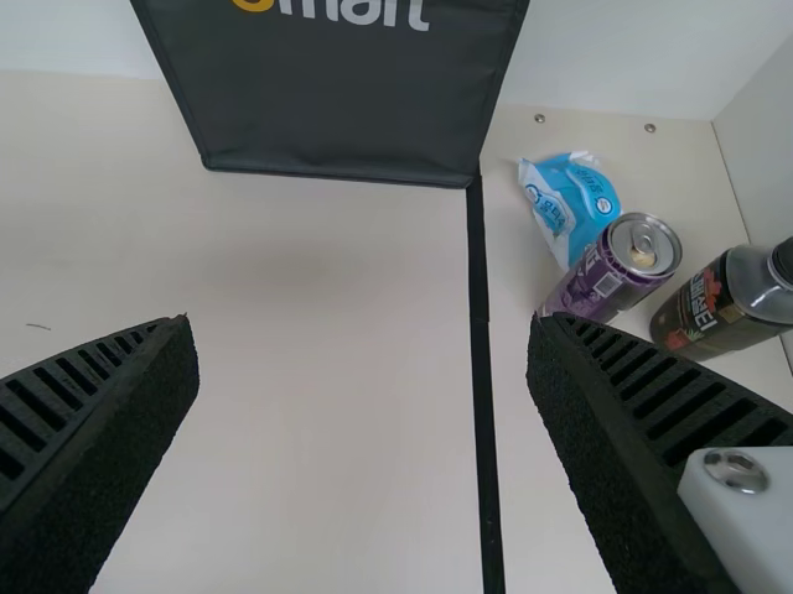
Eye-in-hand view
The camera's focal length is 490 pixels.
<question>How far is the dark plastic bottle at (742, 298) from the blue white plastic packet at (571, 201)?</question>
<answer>17.1 centimeters.</answer>
